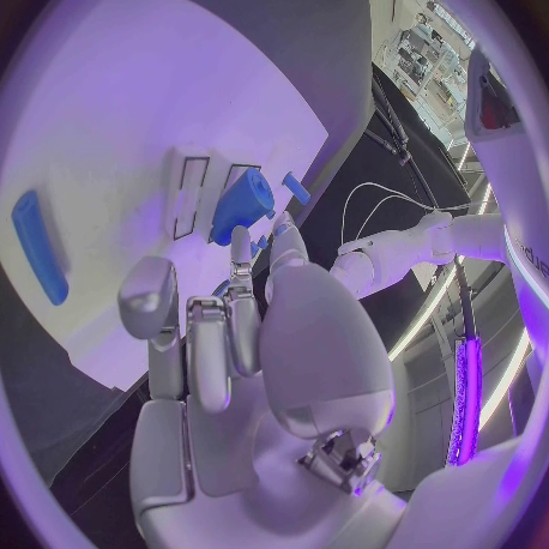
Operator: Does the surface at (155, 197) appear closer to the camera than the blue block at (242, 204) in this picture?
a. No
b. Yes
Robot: b. Yes
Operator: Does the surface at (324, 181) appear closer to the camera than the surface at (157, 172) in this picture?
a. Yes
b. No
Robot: b. No
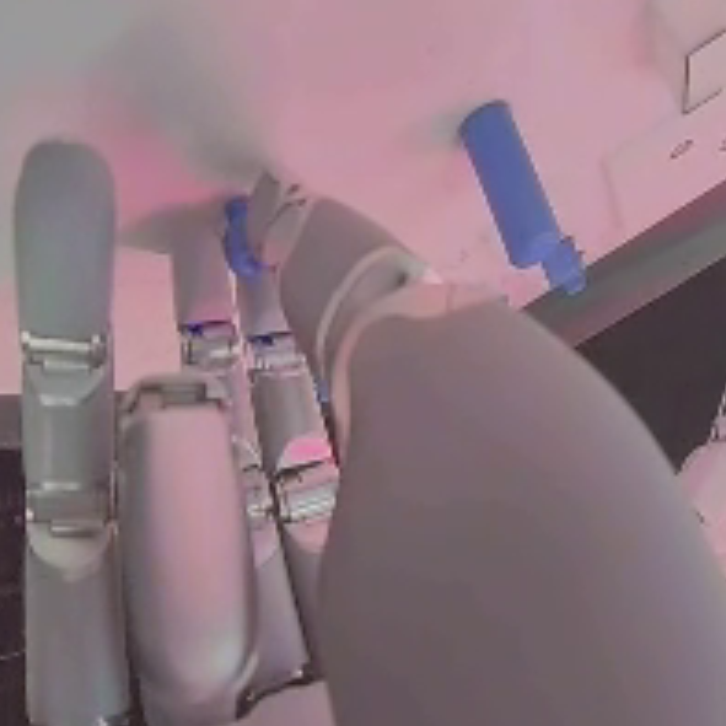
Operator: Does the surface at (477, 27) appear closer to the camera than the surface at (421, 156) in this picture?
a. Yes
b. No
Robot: a. Yes
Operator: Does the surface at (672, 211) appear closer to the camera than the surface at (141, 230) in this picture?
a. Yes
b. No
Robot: b. No
